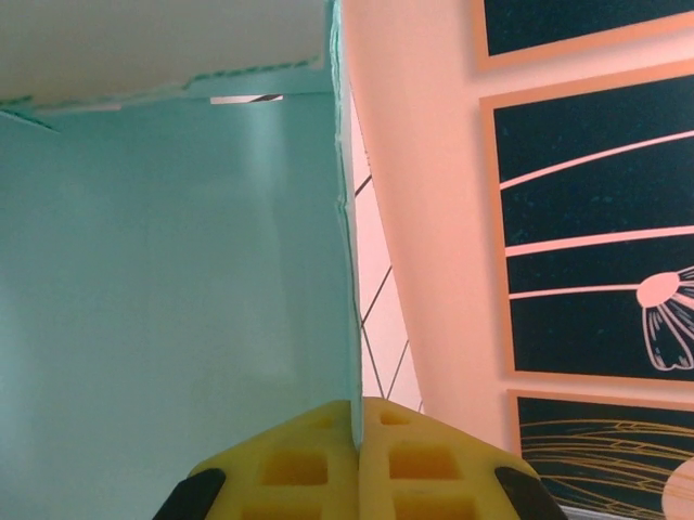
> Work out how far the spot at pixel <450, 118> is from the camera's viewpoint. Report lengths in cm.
Around 38.8 cm.
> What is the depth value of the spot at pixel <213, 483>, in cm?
Its depth is about 6.0 cm.
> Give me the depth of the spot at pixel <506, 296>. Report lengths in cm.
About 46.3 cm.
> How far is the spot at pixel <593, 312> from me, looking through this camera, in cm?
44.0 cm.
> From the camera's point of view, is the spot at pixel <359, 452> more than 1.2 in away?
Yes
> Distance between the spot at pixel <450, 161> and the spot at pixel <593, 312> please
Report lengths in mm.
About 217 mm.
